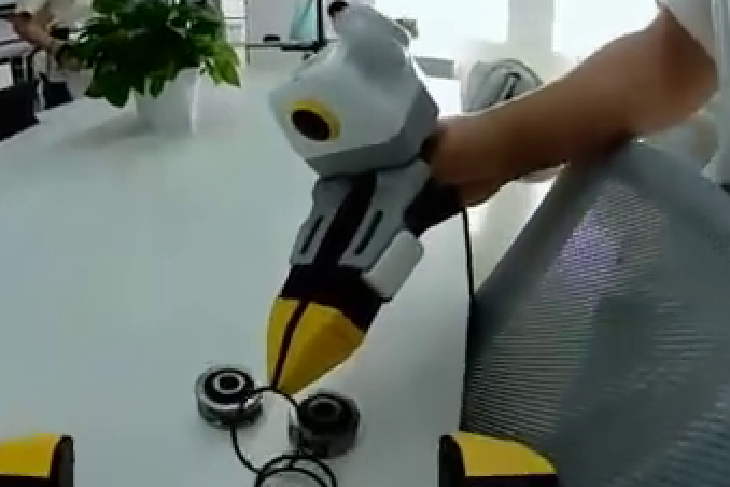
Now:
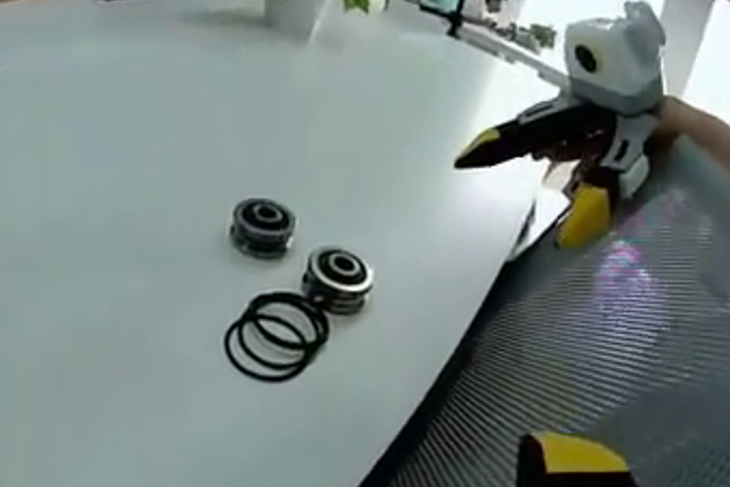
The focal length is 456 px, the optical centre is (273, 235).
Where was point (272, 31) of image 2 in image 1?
[152, 134]
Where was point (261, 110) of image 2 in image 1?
[173, 242]
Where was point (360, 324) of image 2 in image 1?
[358, 456]
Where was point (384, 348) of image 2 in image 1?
[390, 471]
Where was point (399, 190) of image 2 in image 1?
hidden
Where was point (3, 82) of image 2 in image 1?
out of view
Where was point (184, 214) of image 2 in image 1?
[144, 405]
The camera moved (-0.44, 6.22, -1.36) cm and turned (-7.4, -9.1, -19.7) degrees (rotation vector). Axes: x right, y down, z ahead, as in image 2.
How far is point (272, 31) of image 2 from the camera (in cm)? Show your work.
Match in image 1: (152, 134)
Lens distortion: too large to triangulate
Depth ≈ 89.5 cm
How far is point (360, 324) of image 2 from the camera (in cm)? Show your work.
Match in image 1: (358, 456)
Lens distortion: too large to triangulate
Depth ≈ 26.4 cm
